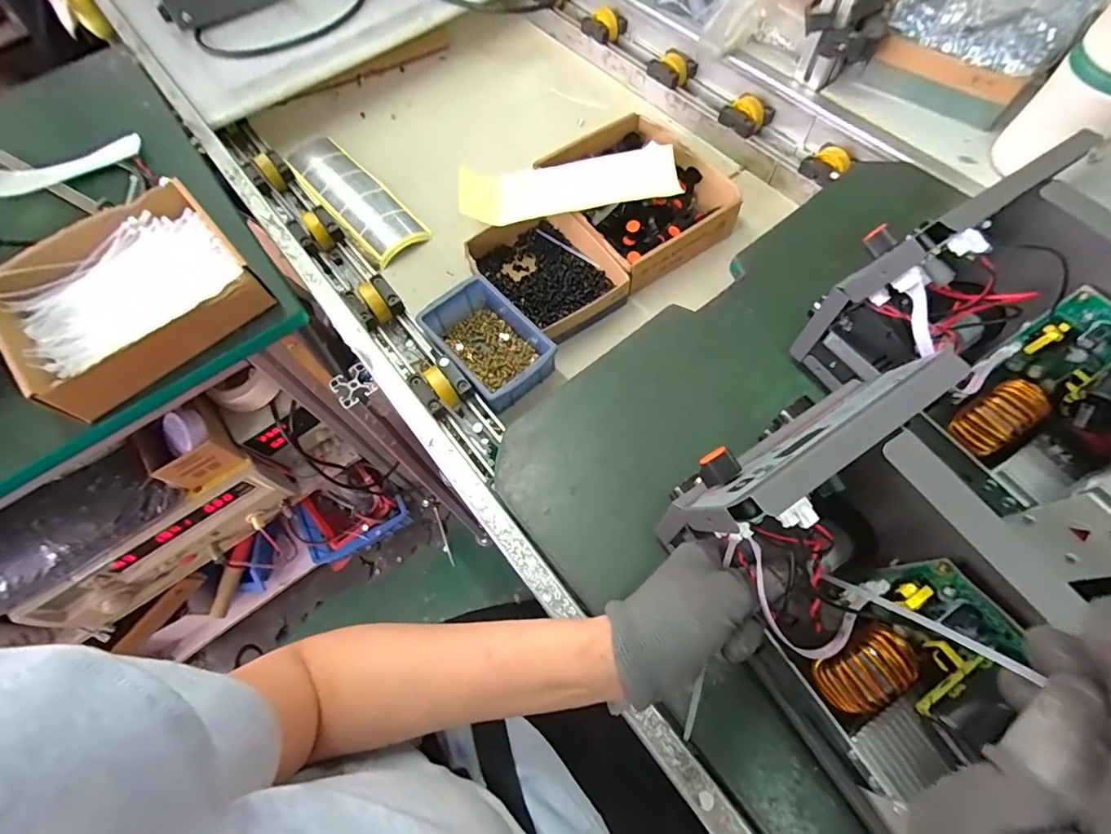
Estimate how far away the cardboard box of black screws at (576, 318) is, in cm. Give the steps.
Endpoints: (492, 227), (586, 327)
Real size ≈ 16.6 cm
Size in the image = √((586 − 492)² + (327 − 227)²) = 137 px
Focal length ≈ 480 px
Depth = focal length × real size / size in the image = 480 × 16.6 / 137 = 58.2 cm
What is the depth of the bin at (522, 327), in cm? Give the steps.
Endpoints: (444, 293), (532, 389)
Real size ≈ 14.6 cm
Size in the image = √((532 − 444)² + (389 − 293)²) = 130 px
Depth = focal length × real size / size in the image = 480 × 14.6 / 130 = 53.9 cm
